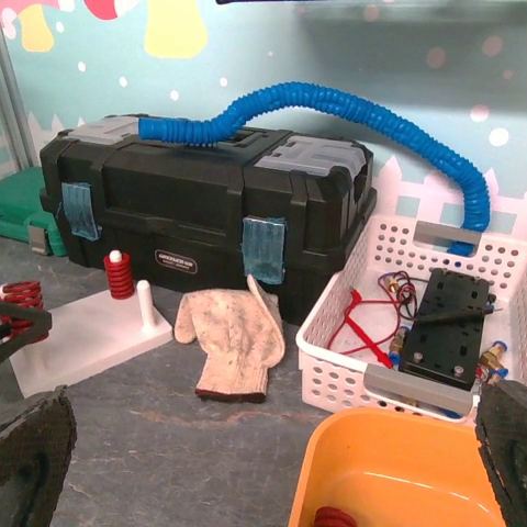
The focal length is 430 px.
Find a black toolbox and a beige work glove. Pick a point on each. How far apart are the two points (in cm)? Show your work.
Black toolbox: at (268, 203), depth ≈ 42.3 cm
Beige work glove: at (236, 324), depth ≈ 43.5 cm
Offset across the image ≈ 12.5 cm
Depth offset = 43.5 − 42.3 = 1.2 cm
Total distance = √(offset across the image² + depth offset²) = √(12.5² + 1.2²) = 12.6 cm
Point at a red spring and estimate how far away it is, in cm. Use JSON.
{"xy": [22, 293], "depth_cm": 35.5}
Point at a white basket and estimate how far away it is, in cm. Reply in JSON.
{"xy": [507, 262], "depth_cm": 51.8}
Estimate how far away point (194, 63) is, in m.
0.60
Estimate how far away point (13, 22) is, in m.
0.69
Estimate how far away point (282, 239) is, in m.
0.42
